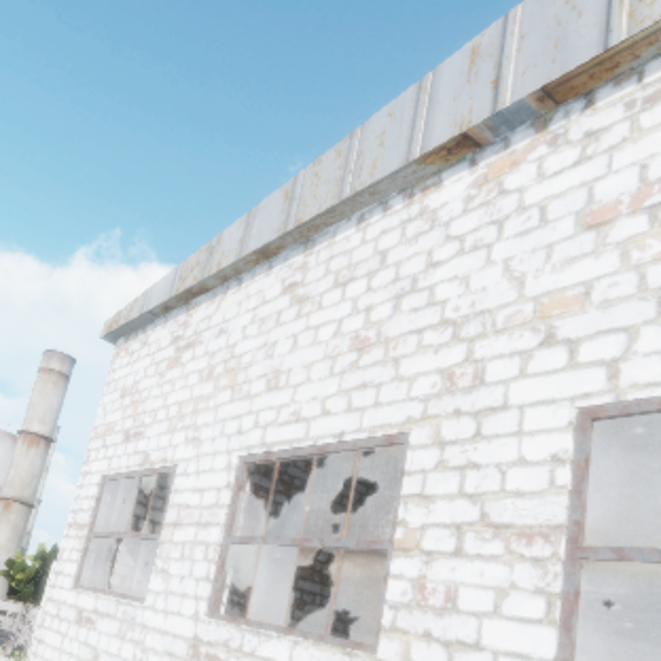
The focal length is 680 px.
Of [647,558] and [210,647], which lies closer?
[647,558]

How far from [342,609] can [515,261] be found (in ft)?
39.5

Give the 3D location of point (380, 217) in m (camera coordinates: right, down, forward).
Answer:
(0.50, -1.28, 8.73)

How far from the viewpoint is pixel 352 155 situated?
920 cm

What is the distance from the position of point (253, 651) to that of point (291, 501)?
8930mm

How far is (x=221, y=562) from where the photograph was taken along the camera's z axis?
8.16 m

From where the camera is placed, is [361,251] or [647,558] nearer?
[647,558]

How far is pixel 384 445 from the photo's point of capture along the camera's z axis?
7.08m

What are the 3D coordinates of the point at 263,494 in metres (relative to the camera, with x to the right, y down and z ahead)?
(-1.58, 3.85, 15.41)

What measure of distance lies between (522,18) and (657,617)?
1097 cm

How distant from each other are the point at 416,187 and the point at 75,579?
855 cm

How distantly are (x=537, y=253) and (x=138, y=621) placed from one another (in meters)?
6.92

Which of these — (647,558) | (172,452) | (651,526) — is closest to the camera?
(647,558)

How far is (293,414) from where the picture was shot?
27.3ft

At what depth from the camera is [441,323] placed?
717cm

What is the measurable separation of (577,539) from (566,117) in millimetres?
3959

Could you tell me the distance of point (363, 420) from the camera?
7.37 meters

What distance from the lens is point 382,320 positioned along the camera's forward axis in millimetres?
7855

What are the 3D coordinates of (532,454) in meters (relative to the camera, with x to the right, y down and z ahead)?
(1.56, 1.04, 5.76)

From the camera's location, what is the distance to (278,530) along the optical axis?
50.7 feet

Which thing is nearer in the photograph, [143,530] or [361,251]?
[361,251]

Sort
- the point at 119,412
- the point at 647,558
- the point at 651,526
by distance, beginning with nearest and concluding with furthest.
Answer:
the point at 647,558
the point at 119,412
the point at 651,526

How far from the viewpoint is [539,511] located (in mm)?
5482
